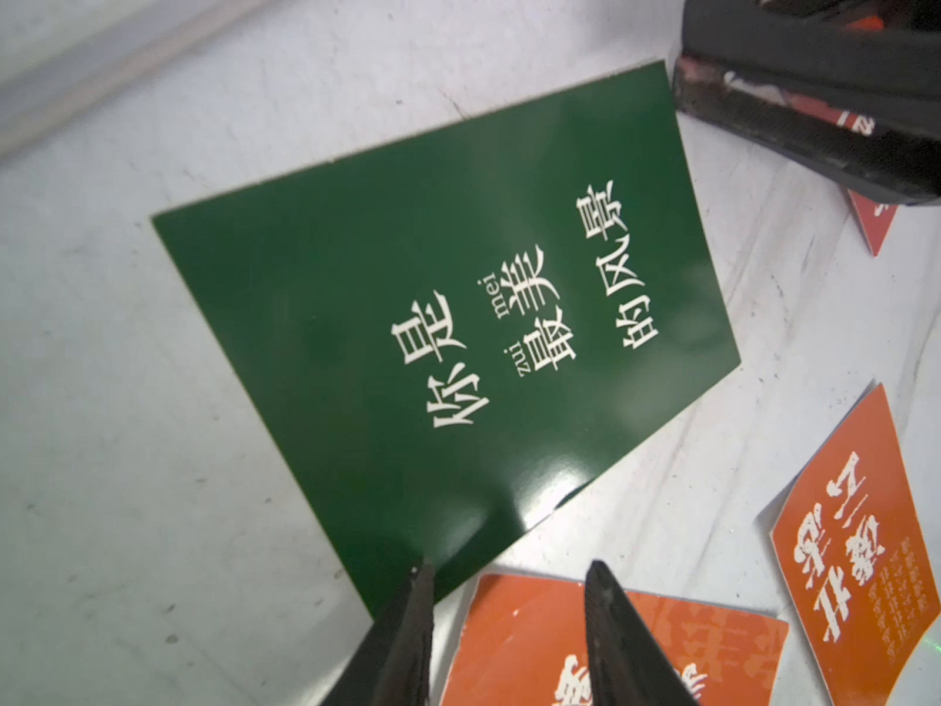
Comparing the green card @ (457, 295) and the orange card @ (849, 545), the smaller distance from the camera belongs to the green card.
The green card @ (457, 295) is approximately 9.9 centimeters in width.
The estimated distance from the orange card @ (849, 545) to the green card @ (457, 295) is 21.5 centimeters.
